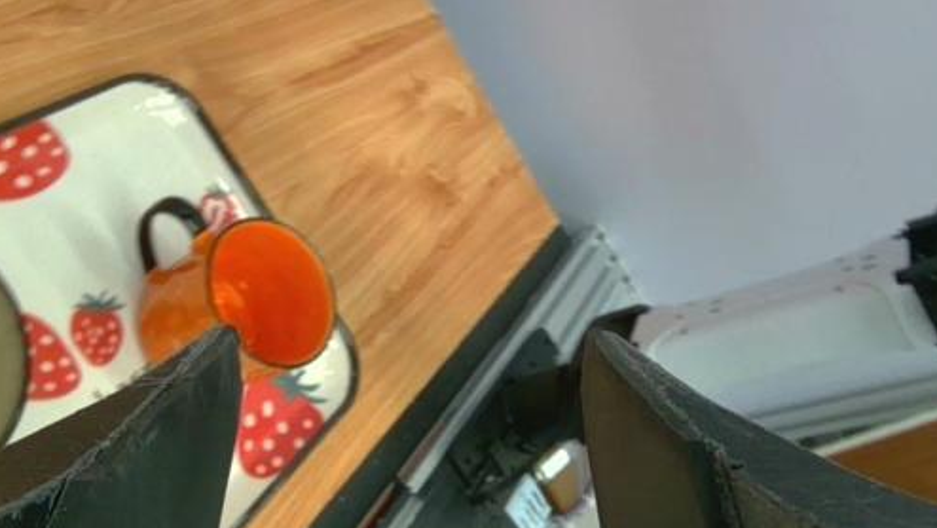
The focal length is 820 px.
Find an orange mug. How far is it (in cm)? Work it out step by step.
Position in the image: (249, 282)
Edge pixels: (146, 276), (335, 312)
Size in the image = sqrt((335 - 146)^2 + (312 - 276)^2) = 192 px
Physical size ≈ 11.3 cm
Depth = focal length * physical size / size in the image = 820 * 11.3 / 192 = 48.3 cm
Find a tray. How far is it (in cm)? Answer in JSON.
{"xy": [42, 187], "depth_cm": 47.4}
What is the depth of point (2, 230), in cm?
45.0
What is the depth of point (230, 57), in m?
0.623
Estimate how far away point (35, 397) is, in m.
0.433
